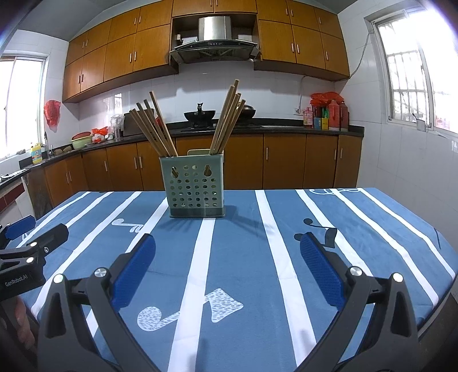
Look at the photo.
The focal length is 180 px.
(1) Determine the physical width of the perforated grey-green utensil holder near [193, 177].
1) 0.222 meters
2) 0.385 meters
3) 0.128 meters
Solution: 3
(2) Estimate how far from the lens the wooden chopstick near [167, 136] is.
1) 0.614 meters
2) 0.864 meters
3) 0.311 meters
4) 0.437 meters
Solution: 3
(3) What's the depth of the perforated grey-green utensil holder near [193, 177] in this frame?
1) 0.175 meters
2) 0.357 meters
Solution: 2
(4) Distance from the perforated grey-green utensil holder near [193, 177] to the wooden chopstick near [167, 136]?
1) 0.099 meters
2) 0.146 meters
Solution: 1
